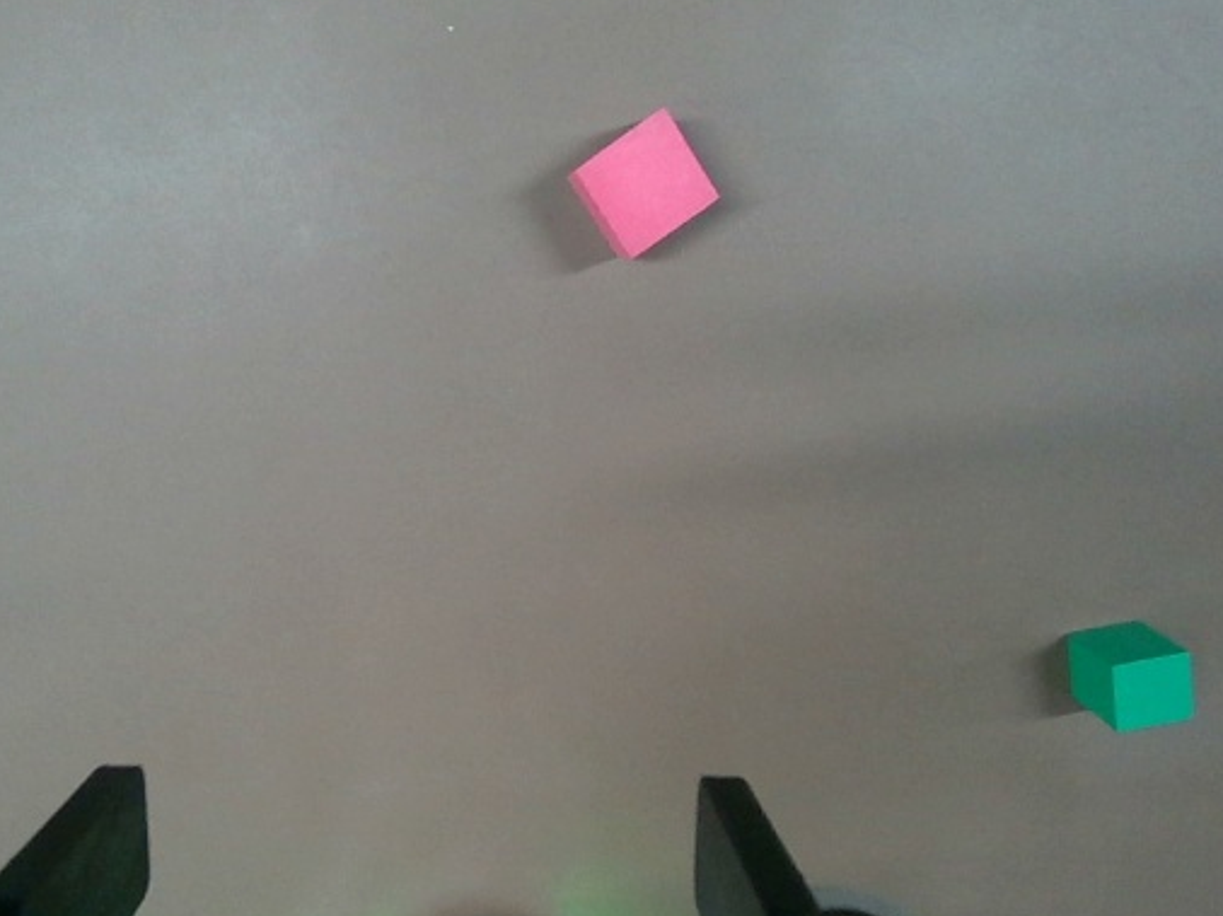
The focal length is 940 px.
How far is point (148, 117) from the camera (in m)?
0.570
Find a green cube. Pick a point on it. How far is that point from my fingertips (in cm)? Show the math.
Where the fingertips would meet: pixel (422, 828), depth ≈ 16.4 cm
Green cube: pixel (1132, 675), depth ≈ 59.8 cm
Ahead = object depth − fingertip depth = 59.8 − 16.4 = 43.4 cm
Right of the fingertips ≈ 43.0 cm
Down from the fingertips ≈ 6.7 cm
Total distance = √(ahead² + right² + down²) = √(43.4² + 43.0² + 6.7²) = 61.5 cm
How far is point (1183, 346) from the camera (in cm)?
59.2
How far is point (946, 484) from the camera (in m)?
0.618
